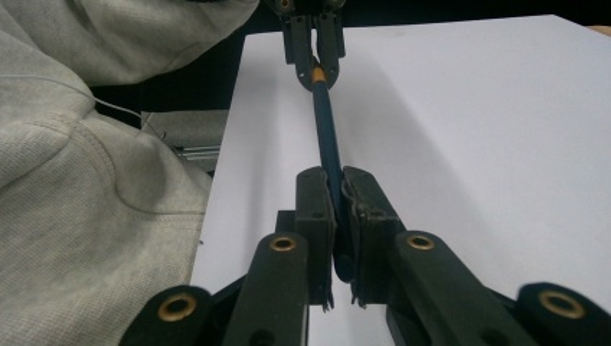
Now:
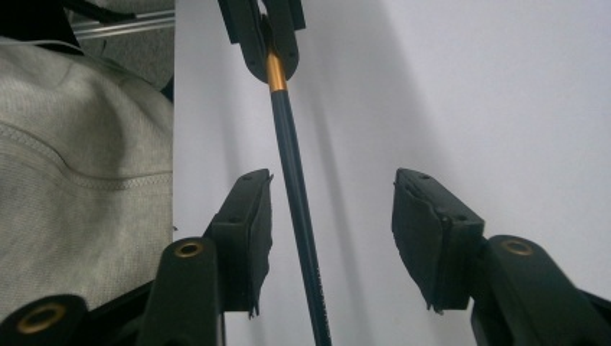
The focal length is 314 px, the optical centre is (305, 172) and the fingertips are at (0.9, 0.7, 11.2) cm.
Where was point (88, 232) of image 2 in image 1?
[112, 249]
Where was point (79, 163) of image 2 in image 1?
[126, 190]
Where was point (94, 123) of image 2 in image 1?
[146, 167]
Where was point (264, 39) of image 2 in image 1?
[313, 55]
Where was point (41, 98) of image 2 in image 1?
[117, 131]
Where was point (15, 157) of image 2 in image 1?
[87, 154]
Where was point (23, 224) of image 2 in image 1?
[67, 213]
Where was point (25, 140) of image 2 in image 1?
[98, 148]
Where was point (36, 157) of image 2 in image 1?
[101, 162]
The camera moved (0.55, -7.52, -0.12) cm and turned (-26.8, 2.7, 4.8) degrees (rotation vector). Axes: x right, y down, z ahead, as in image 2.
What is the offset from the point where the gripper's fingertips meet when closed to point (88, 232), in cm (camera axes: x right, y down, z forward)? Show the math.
Same point in image 1: (112, 249)
Lens distortion: small
With the camera's turn undone = (112, 249) rotated by (26.8, -2.7, -4.8) degrees = (95, 117)
Disparity in y = 117 - 232 = -115 px
Pixels from centre = 117 - 172 = -55 px
Depth = (focal length × move down - pixels from centre × move ahead) / disparity = (314 × (-7.52) - (-55) × (-0.12)) / (-115) = (-2361.28 - 6.6) / (-115) = -2367.88 / (-115) = 20.6 cm
Right of the camera = (x - centre x) × depth / focal length = (88 - 305) × 20.6 / 314 = -14.2 cm
Down from the camera = (y - centre y) × depth / focal length = (232 - 172) × 20.6 / 314 = 3.9 cm
Offset = (right, down, depth) - fingertips = (-14.2, 3.9, 20.6) - (0.9, 0.7, 11.2) = (-15.1, 3.2, 9.4) cm
Would the fingertips close on that exact spot? no
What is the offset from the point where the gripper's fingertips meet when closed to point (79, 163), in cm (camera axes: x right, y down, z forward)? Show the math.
Same point in image 1: (126, 190)
Lens distortion: small
With the camera's turn undone = (126, 190) rotated by (26.8, -2.7, -4.8) degrees = (87, 52)
Disparity in y = 52 - 163 = -111 px
Pixels from centre = 52 - 172 = -120 px
Depth = (focal length × move down - pixels from centre × move ahead) / disparity = (314 × (-7.52) - (-120) × (-0.12)) / (-111) = (-2361.28 - 14.4) / (-111) = -2375.68 / (-111) = 21.4 cm
Right of the camera = (x - centre x) × depth / focal length = (79 - 305) × 21.4 / 314 = -15.4 cm
Down from the camera = (y - centre y) × depth / focal length = (163 - 172) × 21.4 / 314 = -0.6 cm
Offset = (right, down, depth) - fingertips = (-15.4, -0.6, 21.4) - (0.9, 0.7, 11.2) = (-16.3, -1.3, 10.2) cm
Would the fingertips close on that exact spot? no
